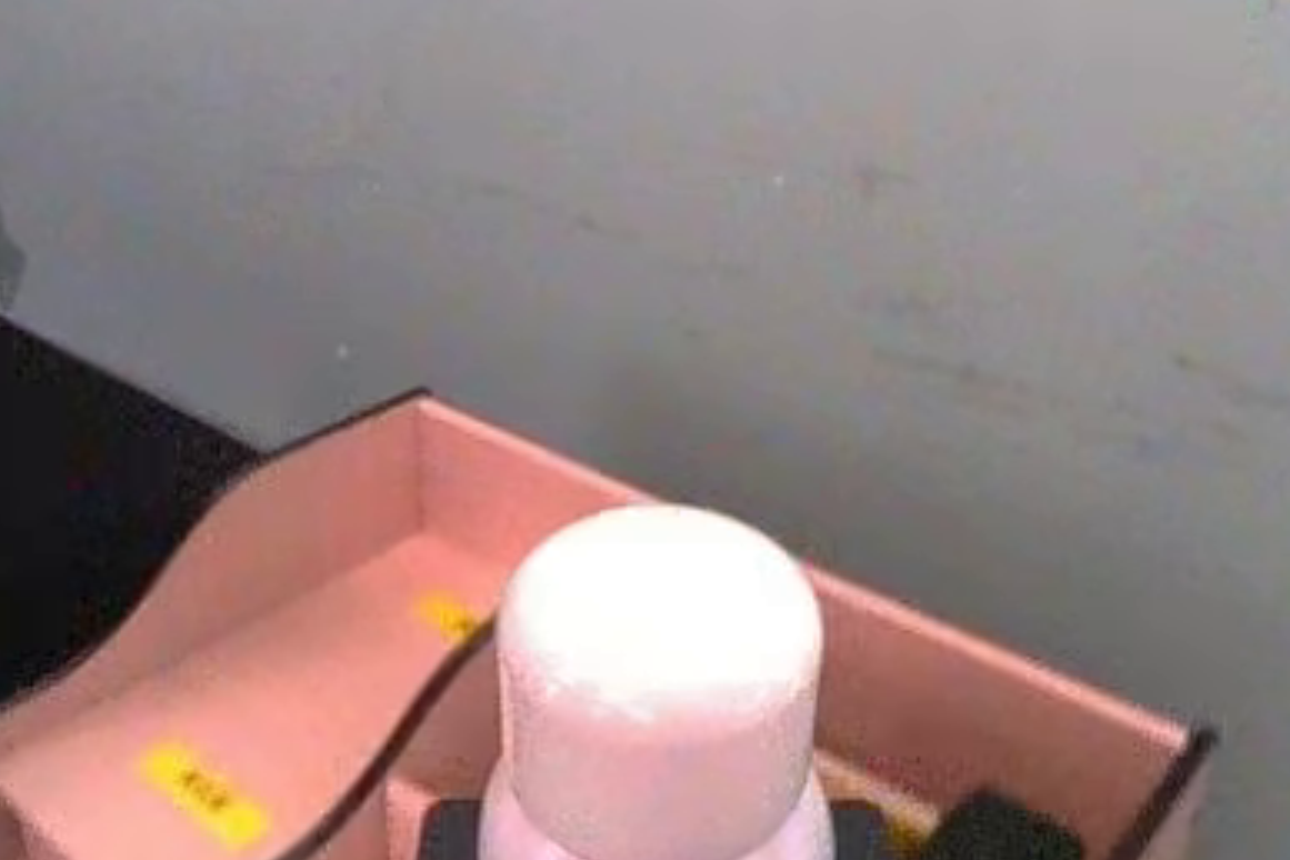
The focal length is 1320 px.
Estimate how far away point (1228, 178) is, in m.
0.350
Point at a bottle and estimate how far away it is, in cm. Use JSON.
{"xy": [655, 818], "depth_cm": 12.5}
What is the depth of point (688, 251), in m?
0.479
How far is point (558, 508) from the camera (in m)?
0.428
